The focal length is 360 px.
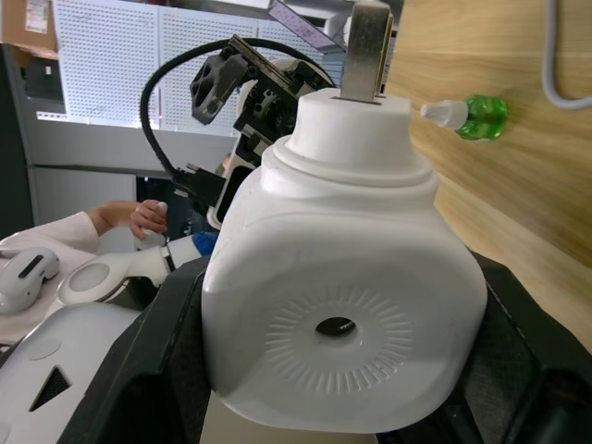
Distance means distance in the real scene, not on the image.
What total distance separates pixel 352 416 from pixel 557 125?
1.032 ft

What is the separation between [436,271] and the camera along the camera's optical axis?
0.209 feet

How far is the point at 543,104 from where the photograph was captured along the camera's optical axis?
0.998 feet

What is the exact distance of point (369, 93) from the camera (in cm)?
7.0

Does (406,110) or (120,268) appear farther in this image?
(120,268)

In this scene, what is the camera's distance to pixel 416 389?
7.7cm

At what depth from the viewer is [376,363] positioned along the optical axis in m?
0.077

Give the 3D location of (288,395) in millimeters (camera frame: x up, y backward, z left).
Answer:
(-39, -79, 2)

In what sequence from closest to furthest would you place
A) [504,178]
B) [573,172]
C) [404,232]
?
[404,232], [573,172], [504,178]

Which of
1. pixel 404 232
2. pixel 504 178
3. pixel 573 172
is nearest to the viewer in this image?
pixel 404 232

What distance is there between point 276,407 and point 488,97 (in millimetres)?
375

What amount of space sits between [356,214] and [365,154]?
1.1 centimetres

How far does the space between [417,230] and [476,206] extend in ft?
1.203

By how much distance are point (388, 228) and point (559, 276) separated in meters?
0.296

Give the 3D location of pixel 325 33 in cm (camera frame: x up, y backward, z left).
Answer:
(53.2, -101.5, -8.2)

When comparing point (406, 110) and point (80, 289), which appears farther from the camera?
point (80, 289)

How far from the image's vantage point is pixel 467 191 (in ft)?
1.319

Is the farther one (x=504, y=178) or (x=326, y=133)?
(x=504, y=178)

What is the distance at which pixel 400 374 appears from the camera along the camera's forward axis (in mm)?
77

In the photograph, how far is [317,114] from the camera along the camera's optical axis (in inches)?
2.58

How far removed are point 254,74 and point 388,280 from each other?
0.142 metres

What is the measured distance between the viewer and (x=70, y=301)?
314 mm

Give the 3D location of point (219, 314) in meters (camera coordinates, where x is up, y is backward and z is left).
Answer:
(-0.018, -0.068, 0.014)
